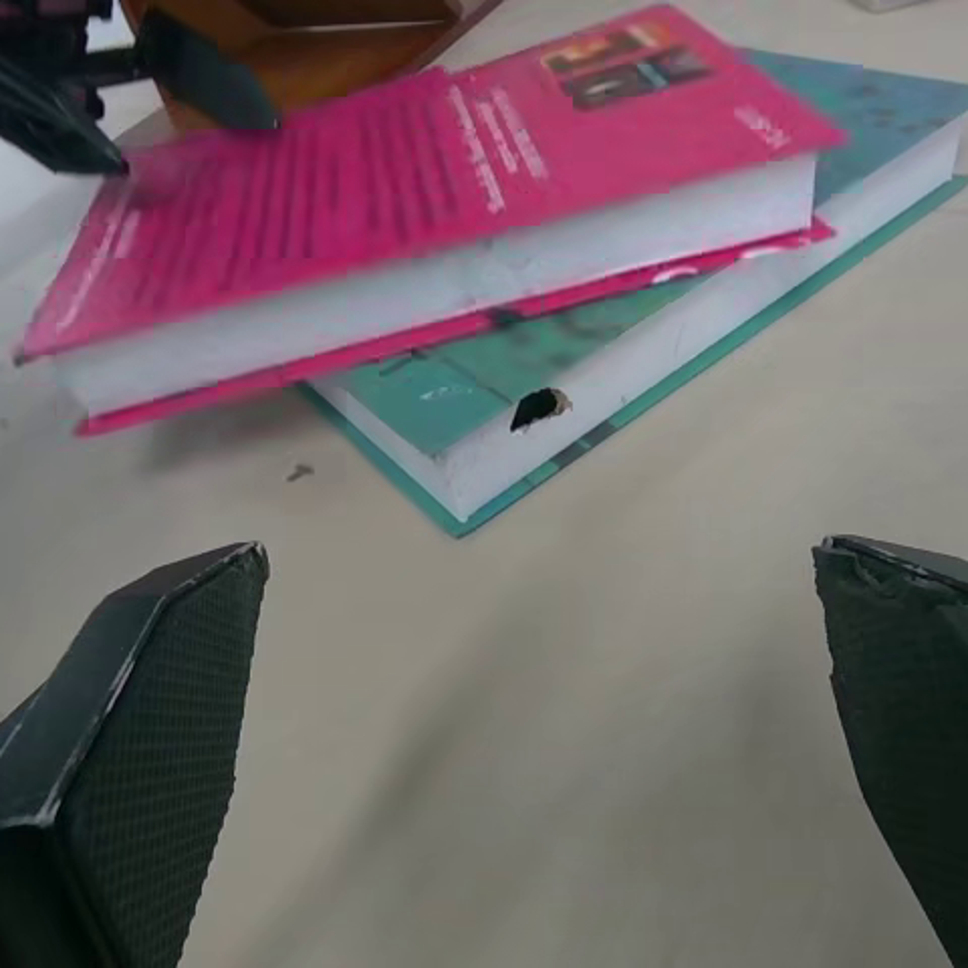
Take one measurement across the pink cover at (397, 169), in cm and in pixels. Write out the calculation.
Real span ≈ 22.6 cm
Edges: (70, 257), (759, 72)
Apparent span = √((759 - 70)² + (257 - 72)²) = 713 px
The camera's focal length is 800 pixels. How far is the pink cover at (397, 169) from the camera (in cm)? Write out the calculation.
Distance = focal length · real span / apparent span = 800 · 22.6 / 713 = 25.4 cm
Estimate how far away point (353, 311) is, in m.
0.222
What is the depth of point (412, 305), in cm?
22.2
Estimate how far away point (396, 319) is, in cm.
22.5
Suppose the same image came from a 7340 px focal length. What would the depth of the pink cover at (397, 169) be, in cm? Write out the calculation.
Distance = focal length · real span / apparent span = 7340 · 22.6 / 713 = 232.7 cm
